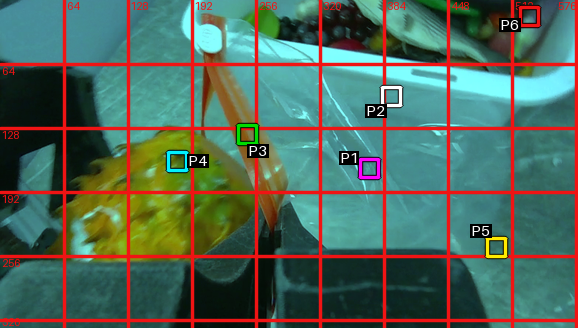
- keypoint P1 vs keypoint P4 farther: keypoint P1
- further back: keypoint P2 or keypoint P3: keypoint P2
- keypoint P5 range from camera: 34.8cm
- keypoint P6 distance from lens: 32.9cm
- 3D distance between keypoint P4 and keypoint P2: 30.0cm
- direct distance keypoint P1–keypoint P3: 29.6cm
